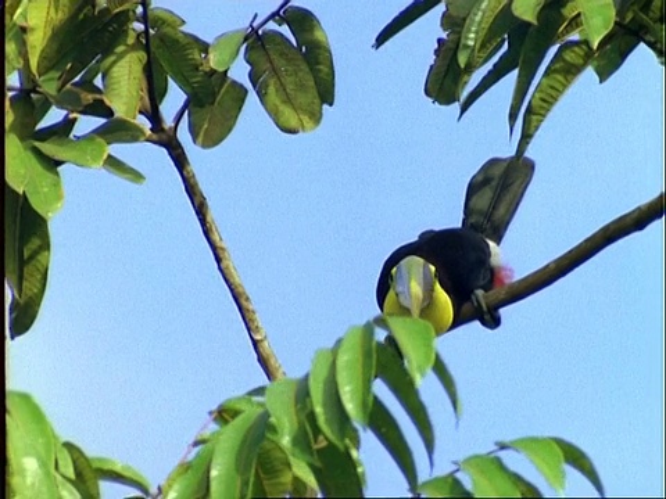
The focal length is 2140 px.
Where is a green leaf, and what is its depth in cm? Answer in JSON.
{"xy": [25, 259], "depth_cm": 269.0}
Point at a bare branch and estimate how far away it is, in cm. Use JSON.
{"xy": [225, 261], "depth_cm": 288.6}
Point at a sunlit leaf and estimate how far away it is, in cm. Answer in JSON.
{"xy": [405, 394], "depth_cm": 210.0}
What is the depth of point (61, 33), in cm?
280.6
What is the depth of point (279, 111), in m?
3.060
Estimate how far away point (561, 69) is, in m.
2.622
